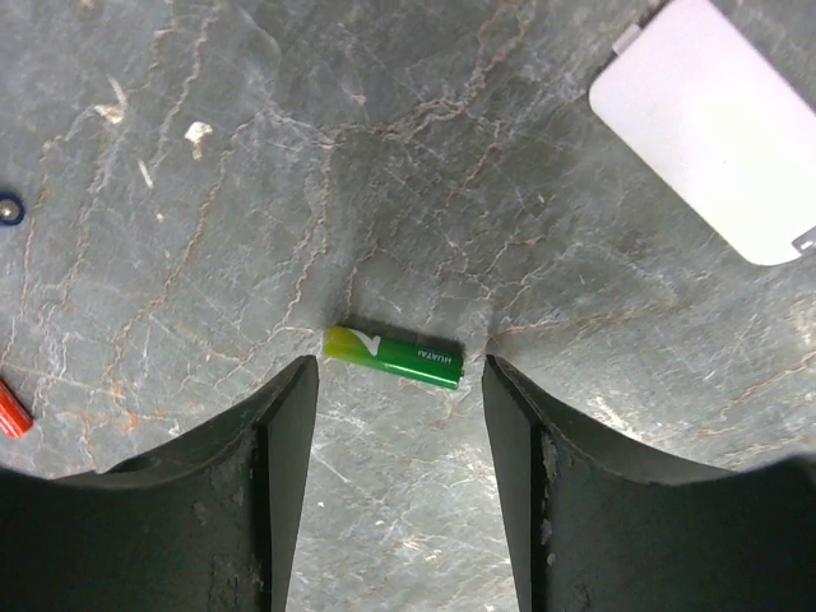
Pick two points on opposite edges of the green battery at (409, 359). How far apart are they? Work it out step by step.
Physical size ~ 4.3 cm
Opposite edges: (326, 337), (461, 374)
Size in pixels = sqrt((461 - 326)**2 + (374 - 337)**2) = 140 px
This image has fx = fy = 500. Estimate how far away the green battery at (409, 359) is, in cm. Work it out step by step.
Distance from the camera = focal length * physical size / size in pixels = 500 * 4.3 / 140 = 15.4 cm
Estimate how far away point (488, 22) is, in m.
0.11
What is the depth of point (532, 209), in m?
0.13
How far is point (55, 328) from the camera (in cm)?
18.6
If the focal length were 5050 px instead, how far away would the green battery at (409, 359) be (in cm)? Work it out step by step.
Distance from the camera = focal length * physical size / size in pixels = 5050 * 4.3 / 140 = 155.1 cm
